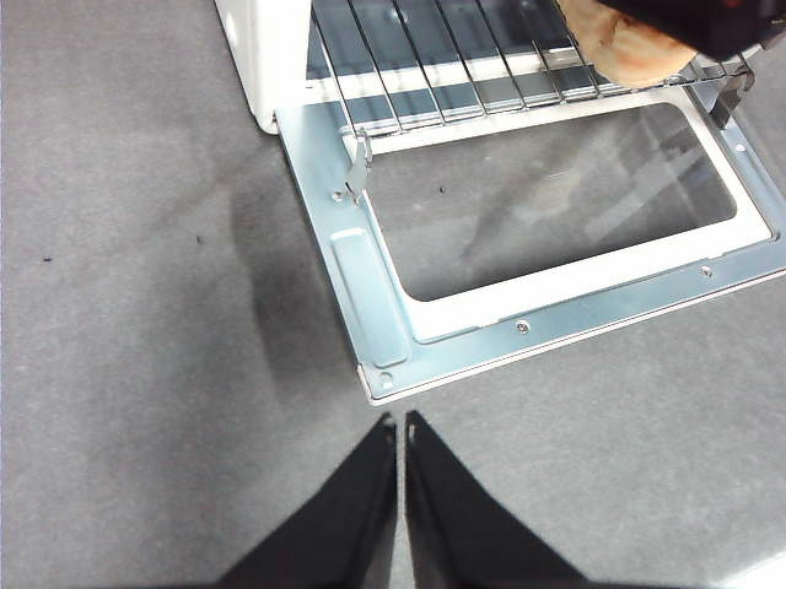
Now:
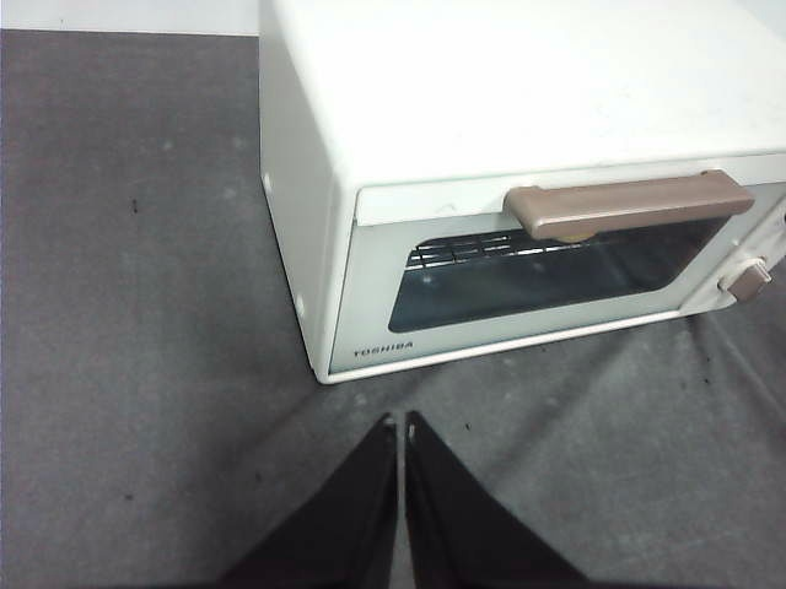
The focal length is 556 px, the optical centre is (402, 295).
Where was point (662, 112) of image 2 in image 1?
out of view
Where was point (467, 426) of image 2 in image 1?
[441, 190]
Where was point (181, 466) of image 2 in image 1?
[106, 227]
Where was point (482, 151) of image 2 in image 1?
out of view
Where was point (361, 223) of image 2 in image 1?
out of view
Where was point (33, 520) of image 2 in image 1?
out of view
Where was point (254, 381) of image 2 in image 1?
[187, 134]
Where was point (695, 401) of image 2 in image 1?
[696, 166]
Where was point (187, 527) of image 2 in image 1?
[120, 290]
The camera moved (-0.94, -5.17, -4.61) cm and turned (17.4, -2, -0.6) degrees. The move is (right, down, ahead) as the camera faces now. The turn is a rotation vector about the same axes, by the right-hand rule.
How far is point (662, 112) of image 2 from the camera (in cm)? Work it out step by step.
In image 1: out of view, so can't triangulate
Depth ~ 30.0 cm
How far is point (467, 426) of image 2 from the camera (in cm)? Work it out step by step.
In image 1: (441, 190)
Lens distortion: small
Corrected for the turn = (441, 190) rotated by (-17.4, 2, 0.6) degrees = (460, 361)
Disparity in y = 361 - 426 = -65 px
Pixels from centre = 361 - 295 = 66 px
Depth = (focal length * move down - pixels from centre * move ahead) / disparity = (556 * (-5.17) - 66 * (-4.61)) / (-65) = (-2874.52 - (-304.26)) / (-65) = -2570.26 / (-65) = 39.5 cm
